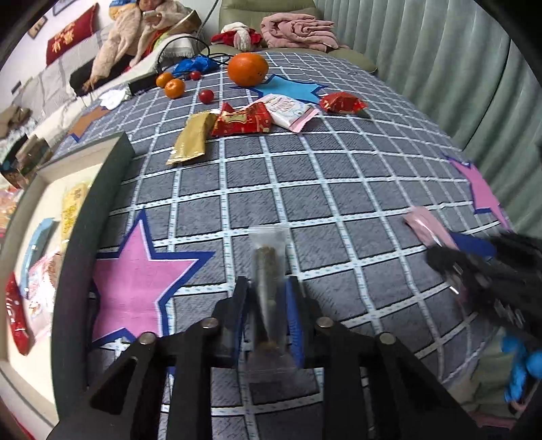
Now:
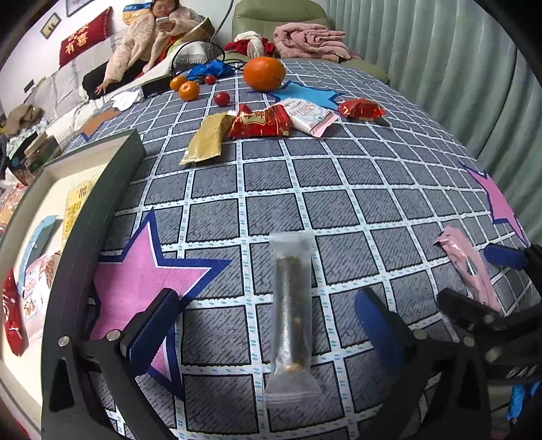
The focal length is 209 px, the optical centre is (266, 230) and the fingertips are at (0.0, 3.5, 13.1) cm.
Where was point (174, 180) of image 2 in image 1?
[163, 179]
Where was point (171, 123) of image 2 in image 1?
[158, 122]
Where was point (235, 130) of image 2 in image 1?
[218, 129]
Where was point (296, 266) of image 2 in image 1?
[271, 255]
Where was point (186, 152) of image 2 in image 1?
[173, 151]
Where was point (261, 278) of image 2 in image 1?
[241, 267]
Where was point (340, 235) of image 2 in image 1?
[314, 226]
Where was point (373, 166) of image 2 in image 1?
[350, 160]
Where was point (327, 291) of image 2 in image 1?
[301, 277]
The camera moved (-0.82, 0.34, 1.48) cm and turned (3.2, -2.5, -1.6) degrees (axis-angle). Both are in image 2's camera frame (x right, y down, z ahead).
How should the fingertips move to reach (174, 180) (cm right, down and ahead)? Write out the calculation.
Match in image 1: (163, 179)
Lens distortion: too large to triangulate
Depth by eye ≈ 16.5 cm
Right of the camera ≈ -8.0 cm
Down from the camera ≈ -4.4 cm
From the fingertips = (right, down, depth) − fingertips = (-8.0, -4.4, 16.5) − (0.0, 3.5, 13.1) = (-8.0, -7.9, 3.4) cm
Between the fingers? no
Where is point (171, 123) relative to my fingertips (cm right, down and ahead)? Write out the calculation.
Match in image 1: (158, 122)
Lens distortion: too large to triangulate
Depth by eye ≈ 23.4 cm
Right of the camera ≈ -12.8 cm
Down from the camera ≈ -14.5 cm
From the fingertips = (right, down, depth) − fingertips = (-12.8, -14.5, 23.4) − (0.0, 3.5, 13.1) = (-12.8, -18.0, 10.3) cm
Between the fingers? no
